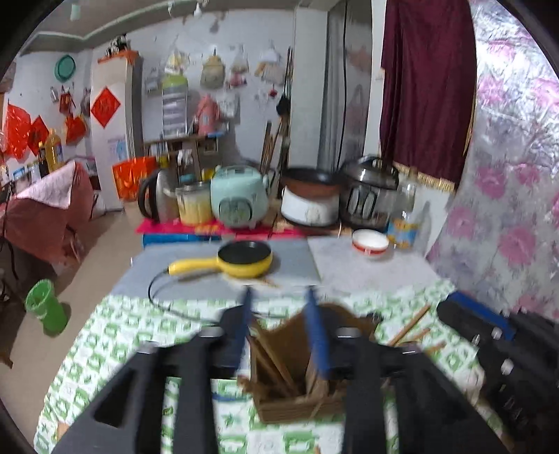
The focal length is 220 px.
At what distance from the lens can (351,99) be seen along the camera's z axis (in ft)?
5.838

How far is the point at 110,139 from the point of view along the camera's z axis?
1.492m

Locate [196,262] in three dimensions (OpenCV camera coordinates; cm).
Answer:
(-21.9, 6.4, 53.1)

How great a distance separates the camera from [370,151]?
103.9cm

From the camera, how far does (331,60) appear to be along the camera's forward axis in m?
1.531

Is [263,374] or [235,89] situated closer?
[263,374]

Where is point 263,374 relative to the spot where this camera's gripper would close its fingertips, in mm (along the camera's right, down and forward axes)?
(-17, 110, 62)

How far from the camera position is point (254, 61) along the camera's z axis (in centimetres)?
159.1

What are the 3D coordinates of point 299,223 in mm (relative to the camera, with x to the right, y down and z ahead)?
(68, -52, 770)

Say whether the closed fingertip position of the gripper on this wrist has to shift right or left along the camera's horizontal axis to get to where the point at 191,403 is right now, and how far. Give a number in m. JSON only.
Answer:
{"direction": "left", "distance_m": 0.025}

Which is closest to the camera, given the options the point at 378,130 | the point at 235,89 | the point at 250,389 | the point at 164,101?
the point at 250,389

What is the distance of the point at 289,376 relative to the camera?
0.195 metres

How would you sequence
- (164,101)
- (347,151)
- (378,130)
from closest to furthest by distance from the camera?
(378,130) → (164,101) → (347,151)

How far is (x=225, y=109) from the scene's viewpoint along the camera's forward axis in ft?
5.833

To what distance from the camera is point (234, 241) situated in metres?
0.635

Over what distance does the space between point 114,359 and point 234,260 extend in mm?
385

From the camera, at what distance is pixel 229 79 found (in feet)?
5.486

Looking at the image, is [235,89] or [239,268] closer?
[239,268]

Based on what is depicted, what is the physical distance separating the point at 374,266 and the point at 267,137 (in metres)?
1.878

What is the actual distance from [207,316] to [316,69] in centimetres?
216.6

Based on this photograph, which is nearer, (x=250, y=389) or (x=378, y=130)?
(x=250, y=389)

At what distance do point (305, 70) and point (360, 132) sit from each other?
86.4 centimetres

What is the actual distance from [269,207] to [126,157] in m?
1.798

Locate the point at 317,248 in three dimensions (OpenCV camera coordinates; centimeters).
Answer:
(11.9, 3.5, 69.6)

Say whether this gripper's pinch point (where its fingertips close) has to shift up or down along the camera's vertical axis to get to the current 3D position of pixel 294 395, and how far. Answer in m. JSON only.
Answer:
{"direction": "down", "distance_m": 0.143}

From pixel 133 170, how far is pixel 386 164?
1.781 metres

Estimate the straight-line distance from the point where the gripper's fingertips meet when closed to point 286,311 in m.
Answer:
0.334
